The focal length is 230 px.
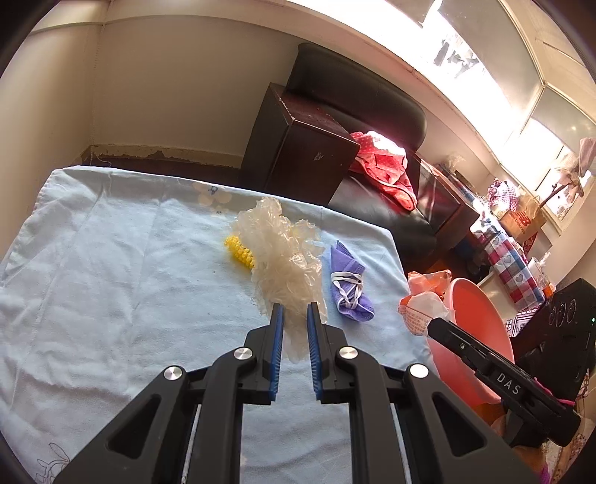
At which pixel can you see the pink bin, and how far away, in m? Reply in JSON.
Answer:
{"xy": [469, 320], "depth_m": 0.346}

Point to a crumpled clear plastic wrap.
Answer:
(283, 253)

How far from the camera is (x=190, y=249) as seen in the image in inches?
8.26

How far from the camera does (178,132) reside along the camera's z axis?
96.7cm

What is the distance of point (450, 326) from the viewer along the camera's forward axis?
0.154 m

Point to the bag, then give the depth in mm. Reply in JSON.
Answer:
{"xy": [425, 298], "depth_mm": 183}

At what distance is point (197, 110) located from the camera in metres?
0.900

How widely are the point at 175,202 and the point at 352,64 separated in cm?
103.8

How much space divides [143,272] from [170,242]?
4.4 centimetres

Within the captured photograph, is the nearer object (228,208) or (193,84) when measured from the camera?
(228,208)

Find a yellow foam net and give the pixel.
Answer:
[238, 253]

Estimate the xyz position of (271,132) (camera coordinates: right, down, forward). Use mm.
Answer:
(-70, -341, 585)

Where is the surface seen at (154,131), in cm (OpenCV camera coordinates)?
(-74.6, -63.6, 91.6)

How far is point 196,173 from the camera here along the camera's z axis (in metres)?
1.075

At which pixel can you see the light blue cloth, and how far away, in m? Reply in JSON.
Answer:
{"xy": [112, 261], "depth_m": 0.163}

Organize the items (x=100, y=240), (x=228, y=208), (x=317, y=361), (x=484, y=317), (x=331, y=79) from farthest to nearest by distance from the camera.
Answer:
(x=331, y=79) → (x=484, y=317) → (x=228, y=208) → (x=100, y=240) → (x=317, y=361)

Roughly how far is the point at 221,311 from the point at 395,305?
0.205 metres

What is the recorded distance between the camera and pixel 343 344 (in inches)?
3.34

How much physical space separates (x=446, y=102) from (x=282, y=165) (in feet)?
4.426

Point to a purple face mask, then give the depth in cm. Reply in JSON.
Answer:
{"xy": [350, 283], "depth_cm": 23.7}

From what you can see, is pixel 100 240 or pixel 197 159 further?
pixel 197 159

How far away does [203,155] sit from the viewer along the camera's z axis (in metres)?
1.110

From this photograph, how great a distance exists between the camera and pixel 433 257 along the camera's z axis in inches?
36.45
